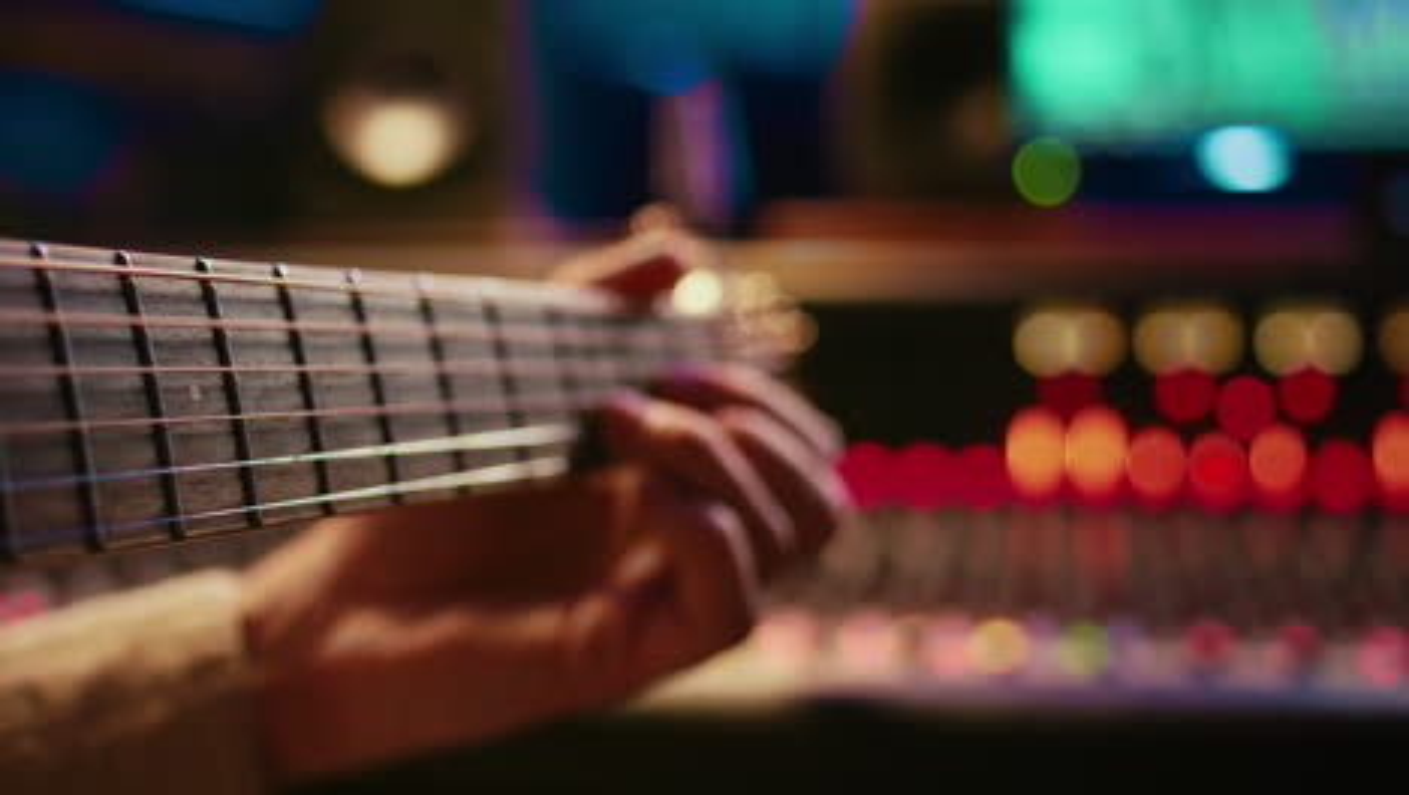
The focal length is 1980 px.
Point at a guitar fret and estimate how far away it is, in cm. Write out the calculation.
Pixel: (70, 402)
Edges: (40, 245), (100, 549)
Apparent span = √((100 - 40)² + (549 - 245)²) = 310 px
True span ≈ 5.3 cm
Depth = focal length × true span / apparent span = 1980 × 5.3 / 310 = 33.9 cm
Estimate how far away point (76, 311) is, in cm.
34.2
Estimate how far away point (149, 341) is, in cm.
34.9
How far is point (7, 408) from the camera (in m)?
0.332
